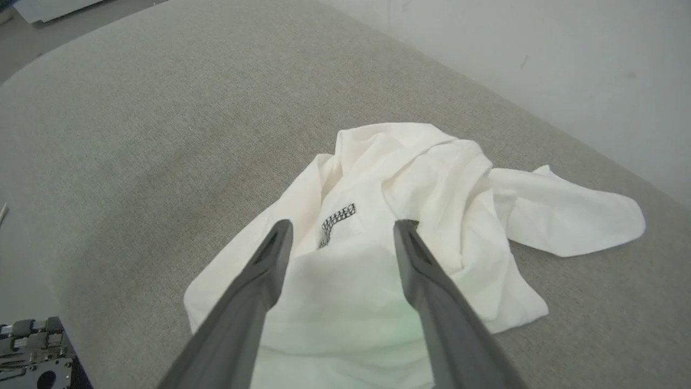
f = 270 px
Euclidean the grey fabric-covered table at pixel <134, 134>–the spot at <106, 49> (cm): 17.0
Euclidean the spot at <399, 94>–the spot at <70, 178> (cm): 32.0
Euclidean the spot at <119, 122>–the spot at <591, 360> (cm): 42.8
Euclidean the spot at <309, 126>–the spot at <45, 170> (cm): 24.4
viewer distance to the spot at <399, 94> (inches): 11.4
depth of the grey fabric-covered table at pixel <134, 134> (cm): 24.4
